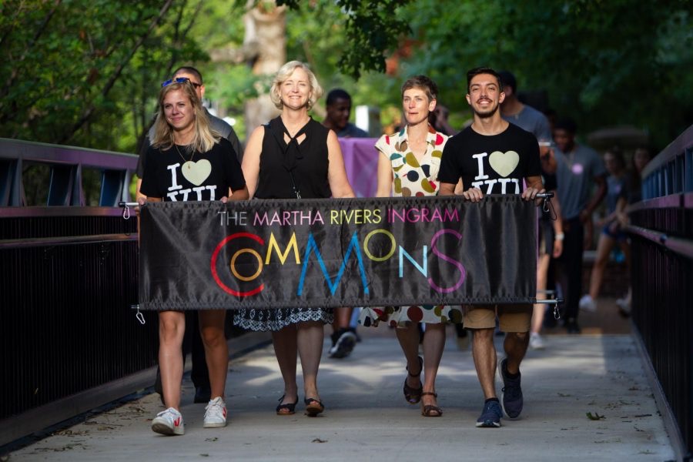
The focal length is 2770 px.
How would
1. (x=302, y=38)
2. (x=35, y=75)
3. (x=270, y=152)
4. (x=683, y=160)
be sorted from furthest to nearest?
(x=302, y=38), (x=35, y=75), (x=270, y=152), (x=683, y=160)

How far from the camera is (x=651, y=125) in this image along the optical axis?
73.3 meters

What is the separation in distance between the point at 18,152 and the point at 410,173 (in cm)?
339

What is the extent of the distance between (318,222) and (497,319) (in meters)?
2.12

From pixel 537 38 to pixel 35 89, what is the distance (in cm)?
1928

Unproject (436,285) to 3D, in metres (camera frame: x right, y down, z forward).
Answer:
(0.51, 0.31, 15.59)

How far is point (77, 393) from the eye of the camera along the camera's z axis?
16.7 metres

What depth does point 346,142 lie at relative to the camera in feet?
87.1

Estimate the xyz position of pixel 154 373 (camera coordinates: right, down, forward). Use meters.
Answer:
(-1.39, 1.03, 20.06)

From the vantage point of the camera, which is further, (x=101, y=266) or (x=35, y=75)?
(x=35, y=75)

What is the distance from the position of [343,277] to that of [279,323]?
117 centimetres

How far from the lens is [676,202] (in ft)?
45.9

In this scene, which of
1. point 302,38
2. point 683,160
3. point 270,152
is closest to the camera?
point 683,160

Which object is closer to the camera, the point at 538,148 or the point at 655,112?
the point at 538,148

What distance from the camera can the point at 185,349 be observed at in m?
20.9

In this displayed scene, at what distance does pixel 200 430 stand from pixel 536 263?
2223mm

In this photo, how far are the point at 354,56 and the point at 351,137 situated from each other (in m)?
1.62

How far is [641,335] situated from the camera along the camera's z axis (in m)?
24.2

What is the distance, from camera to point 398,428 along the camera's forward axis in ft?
52.3

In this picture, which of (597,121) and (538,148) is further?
(597,121)

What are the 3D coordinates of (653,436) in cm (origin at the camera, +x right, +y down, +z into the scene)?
(168, 113, 1517)

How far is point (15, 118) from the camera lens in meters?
25.1

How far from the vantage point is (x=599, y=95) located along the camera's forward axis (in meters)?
65.1
